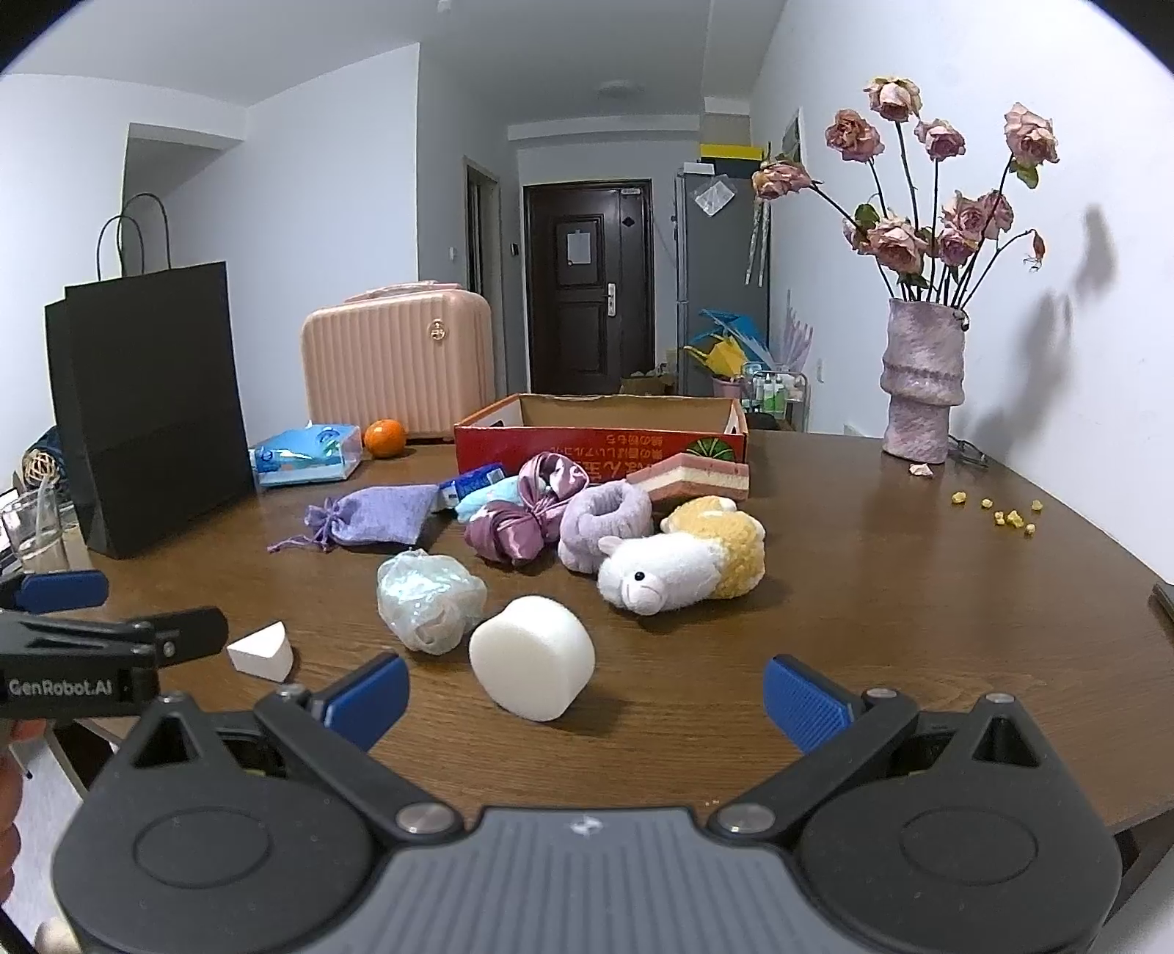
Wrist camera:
Q1. Which direction, right or left, would the white rounded foam block at (532, 657) need to go to end up on the other side of the blue tissue pack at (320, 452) as seen by the camera?
A1. left

Q2. For the white rounded foam block at (532, 657) to have a smaller x coordinate than the blue tissue pack, which way must the x-axis increase across the image: right or left?
A2. left

Q3. Pulled directly away from the camera, would the white rounded foam block at (532, 657) lead the way ahead of the blue tissue pack?
A3. no

Q4. Moving the white rounded foam block at (532, 657) and the blue tissue pack only sideways so that one eclipses the other as seen from the camera, which gets eclipsed, the blue tissue pack or the white rounded foam block at (532, 657)?
A4. the blue tissue pack

Q5. If the image is split into two equal columns numbered 0 and 1 from the left, which holds the pink ribbed suitcase at (409, 356), column 0 or column 1?
A5. column 0

